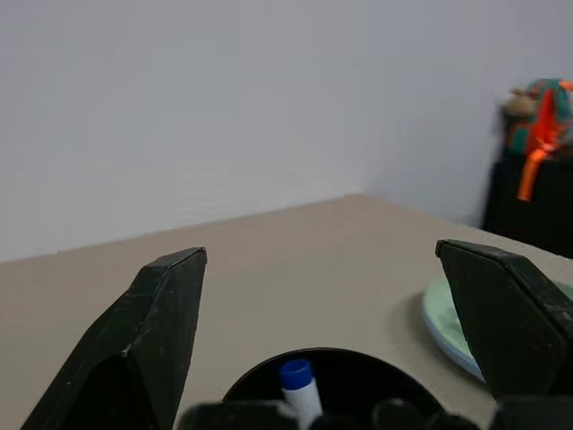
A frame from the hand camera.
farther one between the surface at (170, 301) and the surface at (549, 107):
The surface at (549, 107)
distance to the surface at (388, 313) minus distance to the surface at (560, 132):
-51 cm
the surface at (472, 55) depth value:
81 cm
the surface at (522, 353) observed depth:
7 cm
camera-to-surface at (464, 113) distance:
86 cm
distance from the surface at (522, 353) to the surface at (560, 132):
106 cm
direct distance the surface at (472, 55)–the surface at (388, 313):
73 cm
